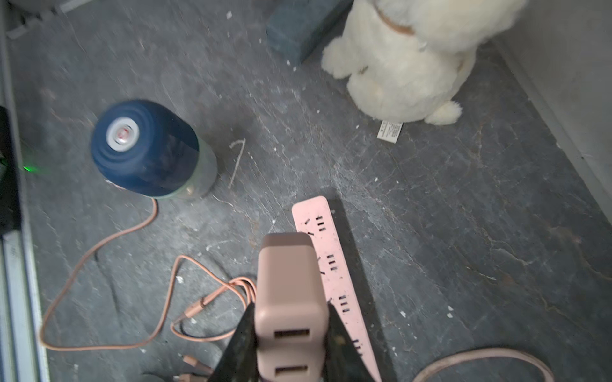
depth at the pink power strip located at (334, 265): 0.242 m
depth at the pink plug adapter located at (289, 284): 0.079 m
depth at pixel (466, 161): 0.275 m
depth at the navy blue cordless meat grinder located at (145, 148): 0.188 m
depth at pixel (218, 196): 0.295 m
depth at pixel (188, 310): 0.261 m
